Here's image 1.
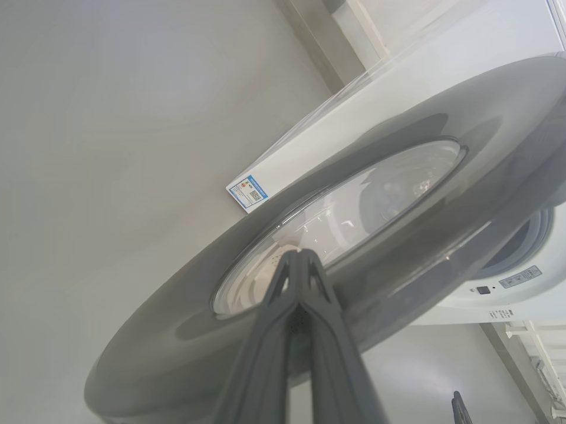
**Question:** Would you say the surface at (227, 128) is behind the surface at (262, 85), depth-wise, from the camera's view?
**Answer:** No

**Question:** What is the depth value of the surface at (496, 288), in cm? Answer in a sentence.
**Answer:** I'd estimate 53.7cm.

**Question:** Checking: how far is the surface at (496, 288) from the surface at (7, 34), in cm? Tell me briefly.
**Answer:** Estimated: 109.9cm.

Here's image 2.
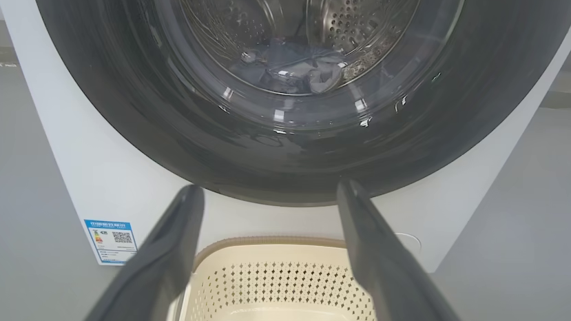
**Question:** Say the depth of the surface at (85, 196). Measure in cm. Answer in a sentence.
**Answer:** It's roughly 44.0cm from the lens.

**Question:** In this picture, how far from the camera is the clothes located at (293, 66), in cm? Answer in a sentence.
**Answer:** I'd estimate 41.9cm.

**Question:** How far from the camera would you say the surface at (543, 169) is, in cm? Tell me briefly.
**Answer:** Depth: 86.0cm.

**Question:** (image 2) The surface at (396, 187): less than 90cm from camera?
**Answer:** Yes

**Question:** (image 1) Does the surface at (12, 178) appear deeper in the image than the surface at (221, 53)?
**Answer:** No

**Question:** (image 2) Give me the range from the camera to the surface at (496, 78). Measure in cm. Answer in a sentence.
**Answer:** The camera is 31.9cm from the surface at (496, 78).

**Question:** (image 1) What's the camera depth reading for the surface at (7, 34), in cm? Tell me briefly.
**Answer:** Roughly 56.3cm from the viewpoint.

